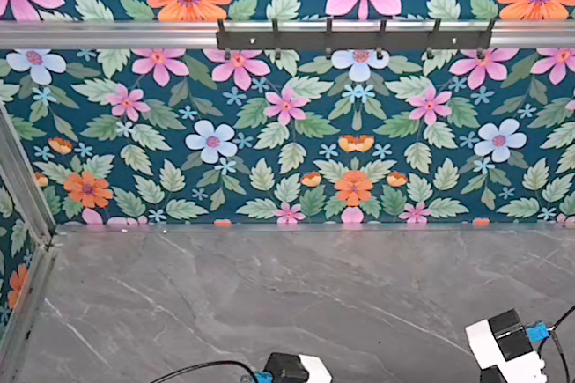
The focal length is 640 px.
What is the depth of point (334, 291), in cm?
113.3
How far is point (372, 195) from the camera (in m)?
1.218
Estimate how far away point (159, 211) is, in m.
1.246
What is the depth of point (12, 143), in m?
1.105
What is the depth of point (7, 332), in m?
1.145
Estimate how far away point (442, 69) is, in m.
1.021
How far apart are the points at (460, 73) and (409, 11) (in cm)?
13.7
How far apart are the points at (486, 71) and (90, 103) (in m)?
0.644
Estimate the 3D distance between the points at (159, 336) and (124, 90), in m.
0.406
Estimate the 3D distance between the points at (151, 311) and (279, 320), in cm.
22.2
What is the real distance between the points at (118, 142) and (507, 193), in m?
0.711
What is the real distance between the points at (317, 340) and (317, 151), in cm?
33.7
